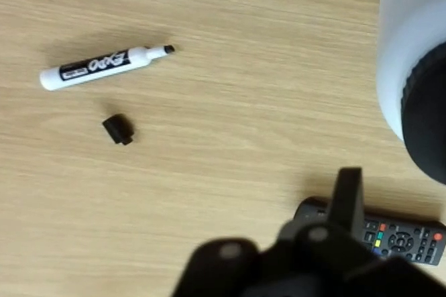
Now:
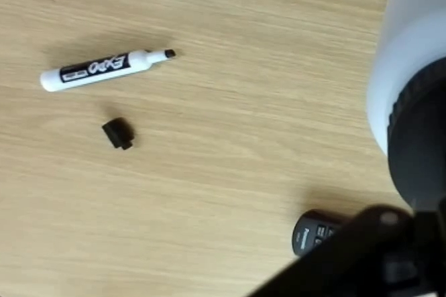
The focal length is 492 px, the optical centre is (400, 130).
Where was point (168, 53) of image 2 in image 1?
[167, 49]
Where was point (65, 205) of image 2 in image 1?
[65, 203]
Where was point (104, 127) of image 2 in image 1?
[104, 123]
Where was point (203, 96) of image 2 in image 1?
[202, 90]
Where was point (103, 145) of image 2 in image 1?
[102, 141]
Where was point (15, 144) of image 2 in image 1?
[13, 144]
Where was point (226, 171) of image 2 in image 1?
[225, 163]
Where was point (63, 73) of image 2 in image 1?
[62, 71]
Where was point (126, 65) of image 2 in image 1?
[126, 61]
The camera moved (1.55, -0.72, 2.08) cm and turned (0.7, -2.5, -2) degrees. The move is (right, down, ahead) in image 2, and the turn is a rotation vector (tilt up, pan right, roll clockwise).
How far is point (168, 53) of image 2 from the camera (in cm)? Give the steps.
Match in image 1: (167, 49)
Lens distortion: small
With the camera's turn undone = (167, 49) rotated by (-0.7, 2.5, 2) degrees = (196, 49)
Disparity in x = 196 − 168 = 28 px
Pixels from centre = 196 − 400 = -204 px
Depth = (focal length × move right − pixels from centre × move ahead) ÷ disparity = (492 × 1.55 − (-204) × 2.08) ÷ 28 = (762.6 − (-424.32)) ÷ 28 = 1186.92 ÷ 28 = 42.4 cm
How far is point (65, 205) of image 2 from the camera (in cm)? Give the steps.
Match in image 1: (65, 203)
Lens distortion: small
With the camera's turn undone = (65, 203) rotated by (-0.7, 2.5, 2) degrees = (93, 196)
Disparity in x = 93 − 65 = 28 px
Pixels from centre = 93 − 400 = -307 px
Depth = (focal length × move right − pixels from centre × move ahead) ÷ disparity = (492 × 1.55 − (-307) × 2.08) ÷ 28 = (762.6 − (-638.56)) ÷ 28 = 1401.16 ÷ 28 = 50.0 cm
